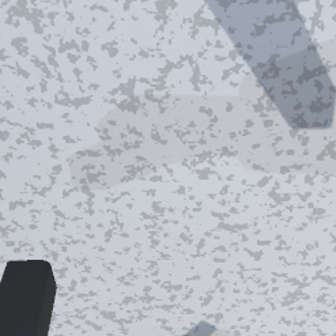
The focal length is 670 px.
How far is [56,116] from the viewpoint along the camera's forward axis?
15.2cm

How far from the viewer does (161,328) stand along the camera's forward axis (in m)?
0.202

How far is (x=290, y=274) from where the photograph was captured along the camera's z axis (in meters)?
0.182

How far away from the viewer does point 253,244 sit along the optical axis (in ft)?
0.576

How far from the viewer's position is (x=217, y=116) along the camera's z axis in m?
0.149

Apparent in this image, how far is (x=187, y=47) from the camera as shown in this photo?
0.453 feet
